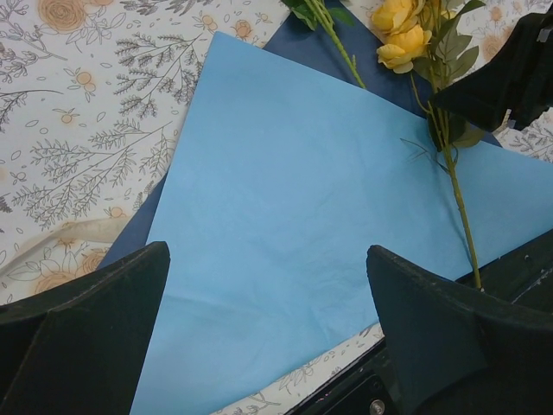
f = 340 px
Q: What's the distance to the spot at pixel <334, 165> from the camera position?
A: Around 379 millimeters.
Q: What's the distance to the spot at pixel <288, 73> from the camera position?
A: Around 374 millimeters.
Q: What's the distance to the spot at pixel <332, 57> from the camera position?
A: Around 394 millimeters.
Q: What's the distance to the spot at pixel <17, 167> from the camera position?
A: Around 299 millimeters.
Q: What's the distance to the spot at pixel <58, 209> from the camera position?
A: Around 307 millimeters.
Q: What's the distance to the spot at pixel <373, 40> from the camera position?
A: Around 411 millimeters.
